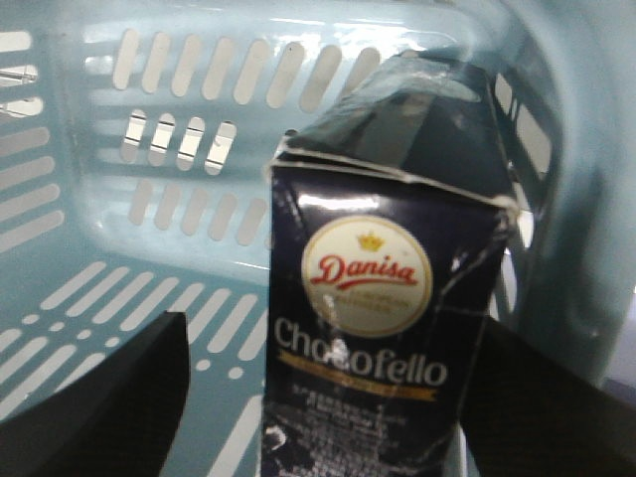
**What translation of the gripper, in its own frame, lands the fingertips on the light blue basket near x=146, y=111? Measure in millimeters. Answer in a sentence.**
It's 91mm to the left, 32mm up and 171mm forward.

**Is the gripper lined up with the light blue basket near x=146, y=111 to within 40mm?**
no

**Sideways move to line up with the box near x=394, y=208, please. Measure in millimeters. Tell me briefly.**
From here, 12mm to the right.

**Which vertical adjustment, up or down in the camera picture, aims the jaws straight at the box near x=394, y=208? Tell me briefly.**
Up from the camera's view.

